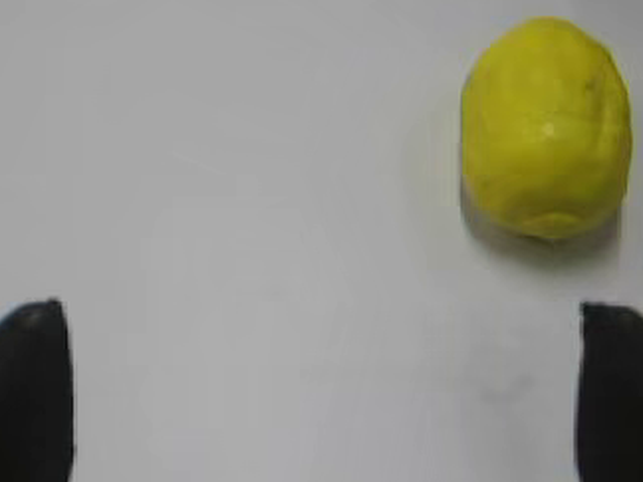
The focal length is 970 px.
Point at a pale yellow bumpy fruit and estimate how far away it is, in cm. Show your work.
Position in the image: (548, 129)
Endpoints: (546, 16), (546, 240)
Apparent size = 240 − 16 = 224 px
True size ≈ 7.6 cm
Distance from the camera = focal length × true size ÷ apparent size = 970 × 7.6 ÷ 224 = 32.9 cm
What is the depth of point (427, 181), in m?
0.370
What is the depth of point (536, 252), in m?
0.347
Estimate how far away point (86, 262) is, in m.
0.359
